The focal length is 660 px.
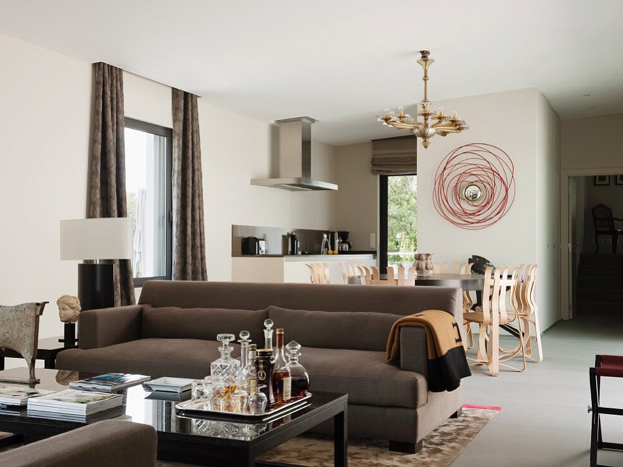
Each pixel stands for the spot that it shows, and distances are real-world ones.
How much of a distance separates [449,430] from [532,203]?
445cm

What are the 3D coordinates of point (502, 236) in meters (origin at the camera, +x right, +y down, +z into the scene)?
(2.22, 0.03, 7.71)

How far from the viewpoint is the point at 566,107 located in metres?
8.81

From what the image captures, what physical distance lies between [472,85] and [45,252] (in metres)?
4.75

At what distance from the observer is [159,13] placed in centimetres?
492

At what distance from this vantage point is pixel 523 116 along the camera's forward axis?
24.7 feet

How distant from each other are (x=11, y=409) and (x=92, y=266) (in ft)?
7.17

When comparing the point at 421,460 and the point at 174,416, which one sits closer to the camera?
the point at 174,416

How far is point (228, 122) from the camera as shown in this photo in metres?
8.12

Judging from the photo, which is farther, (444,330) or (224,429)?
(444,330)

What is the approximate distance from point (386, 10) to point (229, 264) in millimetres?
4055

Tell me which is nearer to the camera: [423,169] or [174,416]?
[174,416]

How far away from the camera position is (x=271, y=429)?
2212mm

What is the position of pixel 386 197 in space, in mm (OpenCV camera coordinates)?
(1219, -589, 10693)

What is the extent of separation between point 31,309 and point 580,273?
10.6 m

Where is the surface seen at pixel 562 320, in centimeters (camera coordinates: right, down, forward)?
(370, 128, 979)

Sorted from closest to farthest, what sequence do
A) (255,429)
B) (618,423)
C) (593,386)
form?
(255,429) < (593,386) < (618,423)

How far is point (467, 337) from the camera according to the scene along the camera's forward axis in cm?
674

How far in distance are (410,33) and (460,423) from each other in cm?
321

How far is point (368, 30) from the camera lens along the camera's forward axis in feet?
17.7

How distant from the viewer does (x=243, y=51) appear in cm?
589

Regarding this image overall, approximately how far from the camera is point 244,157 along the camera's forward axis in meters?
8.44

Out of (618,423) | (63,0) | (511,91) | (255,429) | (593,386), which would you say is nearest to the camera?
(255,429)
